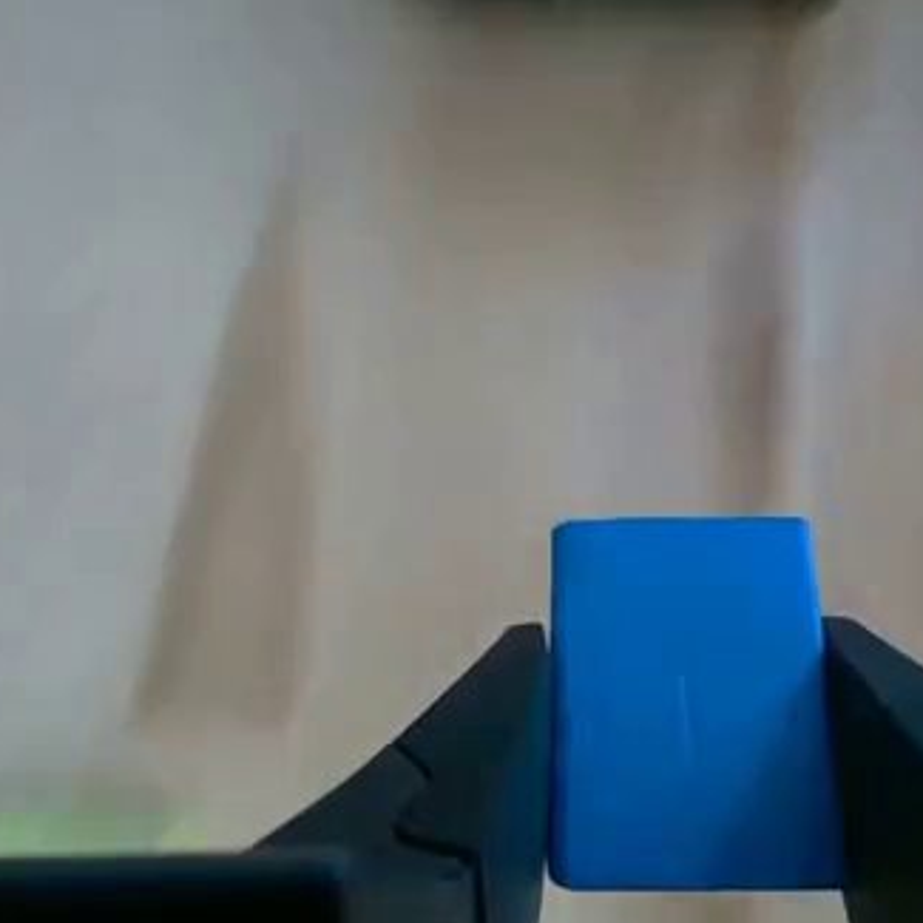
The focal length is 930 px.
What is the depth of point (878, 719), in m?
0.080
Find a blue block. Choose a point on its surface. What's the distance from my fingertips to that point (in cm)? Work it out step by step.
Where the fingertips would meet: pixel (679, 664), depth ~ 10.9 cm
Blue block: pixel (688, 700), depth ~ 9.6 cm
Forward = object depth - fingertip depth = 9.6 - 10.9 = -1.3 cm
Right of the fingertips ~ 0.0 cm
Down from the fingertips ~ 0.1 cm
Total distance = sqrt(forward**2 + right**2 + down**2) = sqrt((-1.3)**2 + 0.0**2 + 0.1**2) = 1.3 cm
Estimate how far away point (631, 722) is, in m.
0.095
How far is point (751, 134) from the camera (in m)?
0.194
